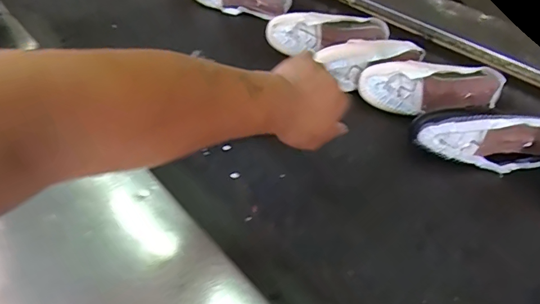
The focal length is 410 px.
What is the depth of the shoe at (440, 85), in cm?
65.4
